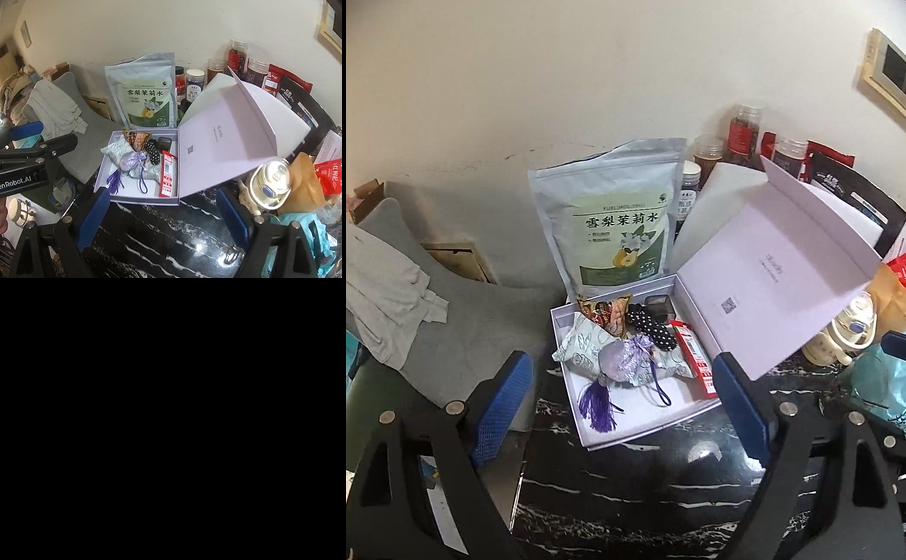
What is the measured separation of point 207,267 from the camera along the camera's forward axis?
9.43 inches

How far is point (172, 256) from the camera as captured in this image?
0.27 m

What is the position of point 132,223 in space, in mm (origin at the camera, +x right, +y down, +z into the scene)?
(-98, 218, 326)

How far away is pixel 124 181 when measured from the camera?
0.41 metres

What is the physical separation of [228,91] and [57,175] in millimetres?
1228

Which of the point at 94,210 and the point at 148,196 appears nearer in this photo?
the point at 94,210

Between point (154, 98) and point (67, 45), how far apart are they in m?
0.94

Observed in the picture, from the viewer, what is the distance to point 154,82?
35.4 centimetres

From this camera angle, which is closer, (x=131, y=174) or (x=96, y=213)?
(x=96, y=213)

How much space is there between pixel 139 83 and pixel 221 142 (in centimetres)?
24.9

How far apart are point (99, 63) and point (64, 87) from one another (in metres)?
0.30

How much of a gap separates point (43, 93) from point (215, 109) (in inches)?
37.65

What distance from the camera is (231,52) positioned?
1.220 ft

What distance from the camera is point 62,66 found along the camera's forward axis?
82.8cm

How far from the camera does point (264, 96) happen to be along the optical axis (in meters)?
0.26

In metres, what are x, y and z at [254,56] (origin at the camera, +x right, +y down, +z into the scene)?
(0.274, -0.271, 0.365)

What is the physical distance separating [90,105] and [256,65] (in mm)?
1123

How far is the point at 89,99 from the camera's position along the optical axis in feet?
3.32

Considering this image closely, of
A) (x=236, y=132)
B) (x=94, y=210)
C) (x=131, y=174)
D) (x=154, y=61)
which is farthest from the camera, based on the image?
(x=131, y=174)

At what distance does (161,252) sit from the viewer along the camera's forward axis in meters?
0.27

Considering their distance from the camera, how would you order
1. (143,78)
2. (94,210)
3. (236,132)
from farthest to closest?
(143,78) > (236,132) > (94,210)

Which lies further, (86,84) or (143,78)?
(86,84)

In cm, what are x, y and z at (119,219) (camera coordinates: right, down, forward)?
(-13.7, 21.5, 33.3)
